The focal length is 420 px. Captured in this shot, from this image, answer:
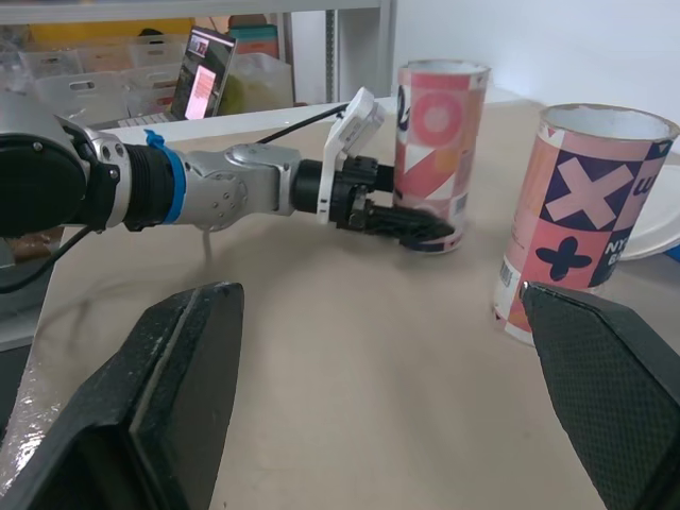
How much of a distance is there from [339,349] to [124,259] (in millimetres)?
213

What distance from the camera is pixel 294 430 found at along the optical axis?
0.232 m

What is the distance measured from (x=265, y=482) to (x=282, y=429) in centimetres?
3.0

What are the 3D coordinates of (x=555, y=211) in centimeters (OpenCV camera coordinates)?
(12.1, -2.5, 23.5)

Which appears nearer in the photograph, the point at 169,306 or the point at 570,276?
the point at 169,306

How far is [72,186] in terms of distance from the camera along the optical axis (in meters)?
0.236

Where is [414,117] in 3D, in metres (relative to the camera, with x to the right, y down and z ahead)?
(0.054, -0.103, 0.308)

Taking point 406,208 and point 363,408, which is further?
point 406,208

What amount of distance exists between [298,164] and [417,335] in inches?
6.73

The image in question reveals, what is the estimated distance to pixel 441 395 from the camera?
25.4 cm

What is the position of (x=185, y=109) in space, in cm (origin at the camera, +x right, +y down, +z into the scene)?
(-39.7, -37.1, 104.6)

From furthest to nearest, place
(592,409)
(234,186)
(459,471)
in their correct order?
1. (234,186)
2. (459,471)
3. (592,409)

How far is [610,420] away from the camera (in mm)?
69

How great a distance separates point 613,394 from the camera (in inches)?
2.69

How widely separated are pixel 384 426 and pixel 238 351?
0.548 ft

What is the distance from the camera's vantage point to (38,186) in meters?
0.225

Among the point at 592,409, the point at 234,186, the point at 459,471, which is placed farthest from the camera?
the point at 234,186

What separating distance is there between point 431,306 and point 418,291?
0.020 meters

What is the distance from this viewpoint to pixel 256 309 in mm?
315

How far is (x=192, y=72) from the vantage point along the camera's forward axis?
100.5cm

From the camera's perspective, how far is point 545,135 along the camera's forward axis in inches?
8.95

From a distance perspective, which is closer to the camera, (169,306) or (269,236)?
(169,306)

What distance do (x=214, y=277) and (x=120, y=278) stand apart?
7.7 cm
